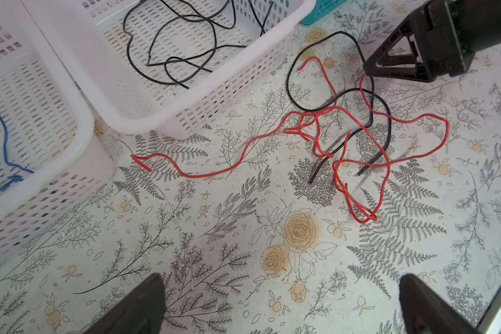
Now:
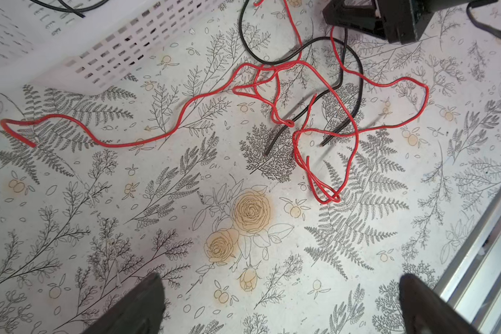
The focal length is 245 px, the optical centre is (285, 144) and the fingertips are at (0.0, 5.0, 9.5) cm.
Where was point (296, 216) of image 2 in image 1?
[338, 236]
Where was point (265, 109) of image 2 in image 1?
[308, 146]
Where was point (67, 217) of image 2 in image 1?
[157, 231]
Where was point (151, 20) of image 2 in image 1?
[228, 85]
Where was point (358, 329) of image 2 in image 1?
out of view
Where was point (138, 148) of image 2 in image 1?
[210, 178]
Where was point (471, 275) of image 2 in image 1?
out of view
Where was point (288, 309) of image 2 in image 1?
[335, 322]
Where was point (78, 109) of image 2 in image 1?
[170, 150]
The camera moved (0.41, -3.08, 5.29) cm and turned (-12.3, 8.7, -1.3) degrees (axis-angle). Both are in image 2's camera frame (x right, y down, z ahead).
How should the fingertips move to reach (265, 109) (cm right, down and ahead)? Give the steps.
In image 1: (308, 146)
Lens distortion: small, but non-square pixels can throw off triangulation
Estimated depth ≈ 26.1 cm
Right of the camera ≈ -2.1 cm
Down from the camera ≈ -3.4 cm
Offset = (right, down, depth) − fingertips = (-2.1, -3.4, 26.1) − (0.0, 5.0, 9.5) = (-2.1, -8.4, 16.6) cm
Between the fingers? no
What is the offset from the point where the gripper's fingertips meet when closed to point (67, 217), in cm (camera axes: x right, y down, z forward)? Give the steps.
In image 1: (157, 231)
Lens distortion: small
Without the rotation = (157, 231) rotated by (12.3, -8.7, 1.3) degrees = (112, 177)
Parallax in x = 112 − 67 = 45 px
Pixels from centre = 112 − 285 = -173 px
Depth = (focal length × move right − pixels from centre × move ahead) / parallax = (245 × 0.41 − (-173) × 5.29) / 45 = (100.45 − (-915.17)) / 45 = 1015.62 / 45 = 22.6 cm
Right of the camera ≈ -20.1 cm
Down from the camera ≈ 6.3 cm
Offset = (right, down, depth) − fingertips = (-20.1, 6.3, 22.6) − (0.0, 5.0, 9.5) = (-20.1, 1.3, 13.1) cm
Between the fingers? no
